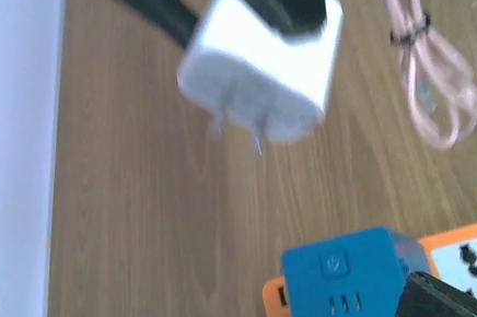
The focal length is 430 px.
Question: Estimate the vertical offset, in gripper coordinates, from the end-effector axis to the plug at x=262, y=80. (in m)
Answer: up 0.04 meters

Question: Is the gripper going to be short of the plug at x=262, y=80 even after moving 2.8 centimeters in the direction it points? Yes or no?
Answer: yes

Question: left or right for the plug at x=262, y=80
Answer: right

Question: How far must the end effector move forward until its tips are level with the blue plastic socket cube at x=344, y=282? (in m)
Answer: 0.09 meters

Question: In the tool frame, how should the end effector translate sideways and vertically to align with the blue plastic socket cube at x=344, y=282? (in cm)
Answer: right 7 centimeters; down 8 centimeters

